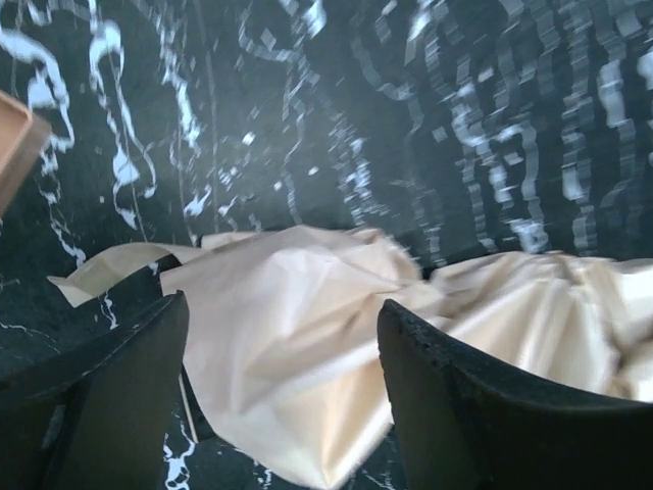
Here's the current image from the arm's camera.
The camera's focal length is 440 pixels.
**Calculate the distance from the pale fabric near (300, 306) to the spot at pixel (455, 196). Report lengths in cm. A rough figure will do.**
About 17 cm, straight-line.

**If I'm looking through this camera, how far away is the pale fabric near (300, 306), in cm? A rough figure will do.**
I'd say 23 cm.

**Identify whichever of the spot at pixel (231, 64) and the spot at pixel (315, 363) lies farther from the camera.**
The spot at pixel (231, 64) is farther.

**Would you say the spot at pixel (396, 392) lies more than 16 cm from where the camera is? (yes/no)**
no

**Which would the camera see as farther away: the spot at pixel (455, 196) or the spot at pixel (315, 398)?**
I'd go with the spot at pixel (455, 196).

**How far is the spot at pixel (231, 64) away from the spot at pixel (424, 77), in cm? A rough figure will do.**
Around 14 cm.

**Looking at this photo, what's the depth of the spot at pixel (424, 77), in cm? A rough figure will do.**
33 cm.

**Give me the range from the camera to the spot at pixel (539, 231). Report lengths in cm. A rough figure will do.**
38 cm.

